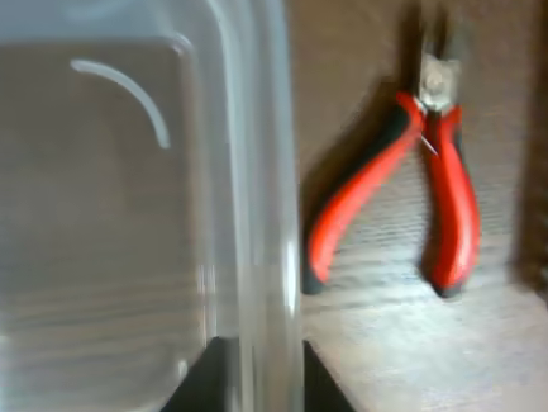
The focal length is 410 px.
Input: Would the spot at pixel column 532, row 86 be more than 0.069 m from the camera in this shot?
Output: yes
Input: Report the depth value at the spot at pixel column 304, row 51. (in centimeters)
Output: It's roughly 14.1 cm from the lens.
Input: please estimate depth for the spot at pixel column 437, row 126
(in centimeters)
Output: That's 14.9 cm.
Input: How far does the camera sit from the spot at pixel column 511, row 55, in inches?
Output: Looks like 6.1 in.
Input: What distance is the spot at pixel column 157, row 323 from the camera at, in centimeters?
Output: The depth is 16.9 cm.
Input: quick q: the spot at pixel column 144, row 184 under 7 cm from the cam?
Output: no
